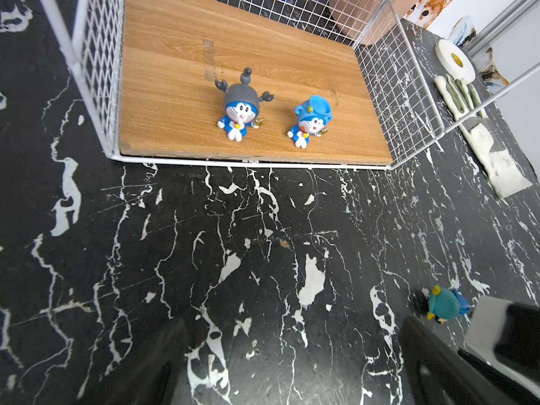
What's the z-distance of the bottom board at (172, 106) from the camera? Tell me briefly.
Maybe 193 mm.
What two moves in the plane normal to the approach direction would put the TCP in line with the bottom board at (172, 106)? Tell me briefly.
I'd say 102 mm left and 67 mm up.
